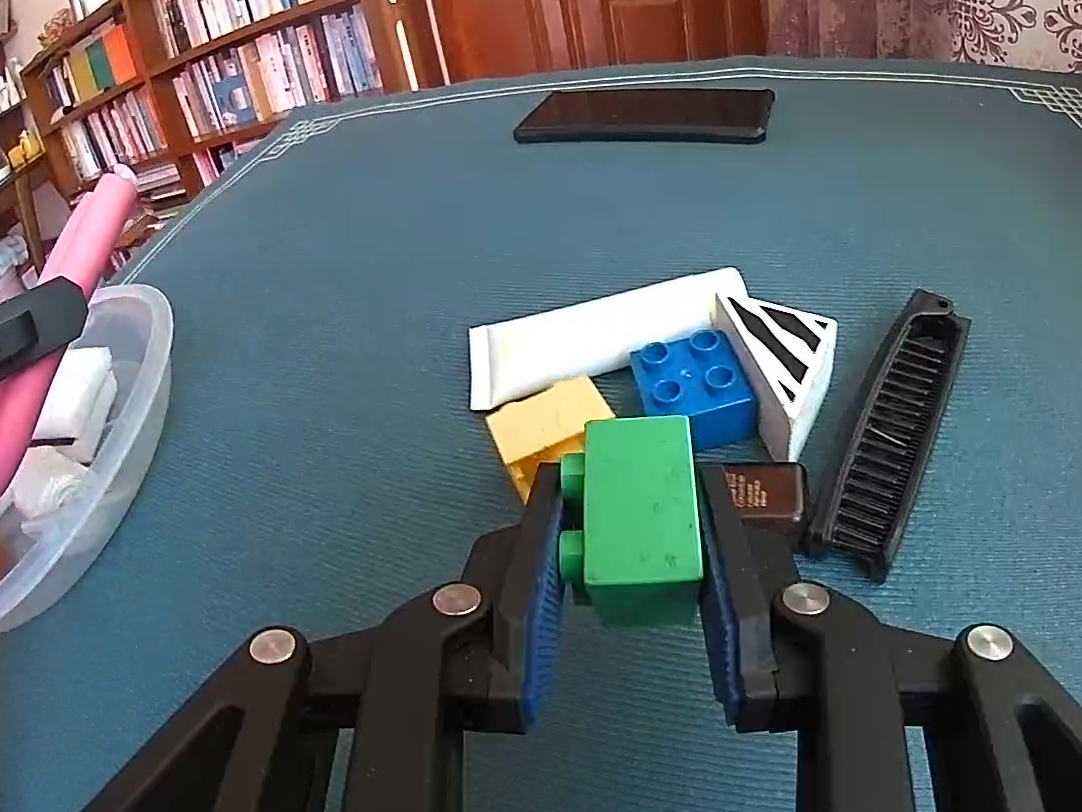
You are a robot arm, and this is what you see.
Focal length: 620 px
If a cloth is pulled across the picture starting from the right edge, which gets covered first: the yellow brick at (535, 430) or the black folding comb?
=> the black folding comb
Assuming they are the same real size, which would fill less of this camera's frame, the green brick at (641, 506) or the black folding comb?
=> the black folding comb
Swinging the camera to the left, is the black folding comb lost from view earlier or later than the middle of the current shot?
=> earlier
Should the photographer's focus distance for the white tube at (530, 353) be set nearer or farther compared with that for the green brick at (641, 506)?
=> farther
In a top-to-bottom list of what's in the photo, would the black folding comb be placed ahead of the green brick at (641, 506)?
=> yes
